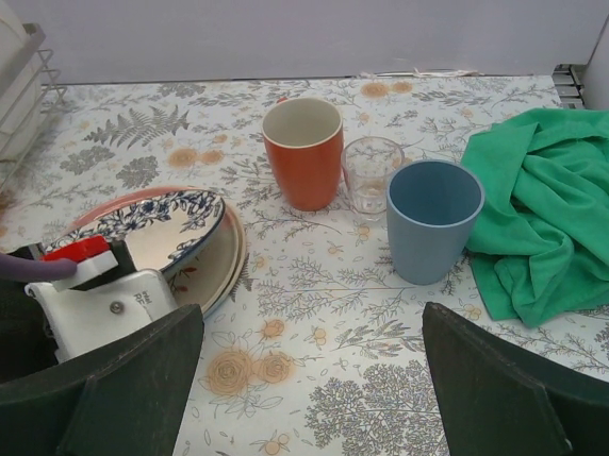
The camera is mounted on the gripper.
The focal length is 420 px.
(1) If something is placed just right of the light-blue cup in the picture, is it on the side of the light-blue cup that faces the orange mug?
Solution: no
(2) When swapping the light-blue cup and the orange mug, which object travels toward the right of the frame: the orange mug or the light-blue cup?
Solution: the orange mug
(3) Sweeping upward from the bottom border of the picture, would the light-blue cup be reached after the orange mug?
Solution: no
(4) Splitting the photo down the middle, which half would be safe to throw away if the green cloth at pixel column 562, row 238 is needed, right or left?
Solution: left
